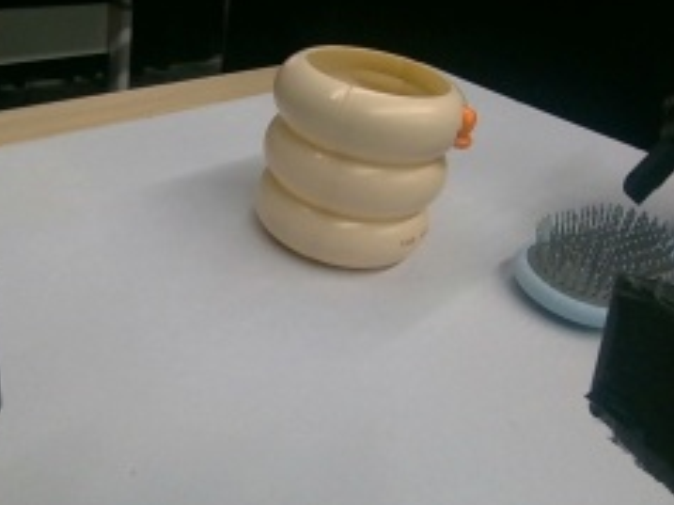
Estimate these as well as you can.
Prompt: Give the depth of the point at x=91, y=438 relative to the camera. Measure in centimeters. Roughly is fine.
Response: 21 cm

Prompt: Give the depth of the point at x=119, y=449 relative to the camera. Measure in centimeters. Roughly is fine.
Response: 21 cm

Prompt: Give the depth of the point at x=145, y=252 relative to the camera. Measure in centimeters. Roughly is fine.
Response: 31 cm

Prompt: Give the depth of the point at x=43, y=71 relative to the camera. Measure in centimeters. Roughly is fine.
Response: 200 cm

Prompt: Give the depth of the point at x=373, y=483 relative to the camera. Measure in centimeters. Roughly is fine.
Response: 23 cm

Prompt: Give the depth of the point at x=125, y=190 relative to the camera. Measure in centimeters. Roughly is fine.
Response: 36 cm

